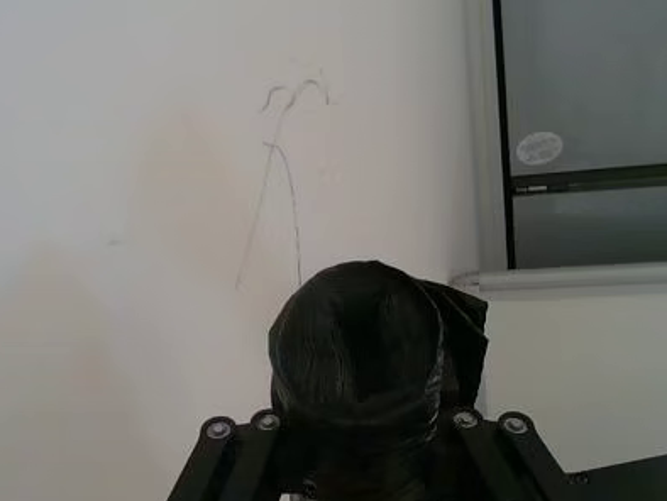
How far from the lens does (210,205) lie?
32.4cm

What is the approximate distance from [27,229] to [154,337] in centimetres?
7.9

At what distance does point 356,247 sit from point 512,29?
35.38 inches

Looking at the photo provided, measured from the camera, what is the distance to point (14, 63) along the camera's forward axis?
8.30 inches

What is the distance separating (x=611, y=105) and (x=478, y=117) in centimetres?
25.0

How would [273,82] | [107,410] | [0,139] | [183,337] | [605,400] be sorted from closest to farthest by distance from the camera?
[0,139]
[107,410]
[183,337]
[273,82]
[605,400]

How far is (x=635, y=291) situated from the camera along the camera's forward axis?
0.81 metres

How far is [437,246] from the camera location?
0.88 m

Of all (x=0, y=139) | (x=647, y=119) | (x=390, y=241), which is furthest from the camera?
(x=647, y=119)

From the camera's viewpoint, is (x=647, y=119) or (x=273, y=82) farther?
(x=647, y=119)

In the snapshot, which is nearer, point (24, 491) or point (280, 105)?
point (24, 491)

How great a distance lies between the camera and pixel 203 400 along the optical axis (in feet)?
1.01

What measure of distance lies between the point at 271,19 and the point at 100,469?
0.885 ft

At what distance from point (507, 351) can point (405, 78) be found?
0.38 m

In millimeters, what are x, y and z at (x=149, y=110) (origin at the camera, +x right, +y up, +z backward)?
(-75, 57, -278)

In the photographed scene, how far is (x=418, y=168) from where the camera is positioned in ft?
2.57

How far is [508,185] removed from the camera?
1.32 m

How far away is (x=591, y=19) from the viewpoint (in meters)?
1.23

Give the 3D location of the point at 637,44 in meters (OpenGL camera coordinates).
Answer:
(0.546, 0.369, -1.210)

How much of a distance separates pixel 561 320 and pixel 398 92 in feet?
1.20

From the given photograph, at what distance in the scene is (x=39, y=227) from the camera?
218 millimetres

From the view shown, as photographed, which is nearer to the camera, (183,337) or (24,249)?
(24,249)

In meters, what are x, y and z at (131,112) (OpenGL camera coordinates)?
(-0.079, 0.054, -0.267)
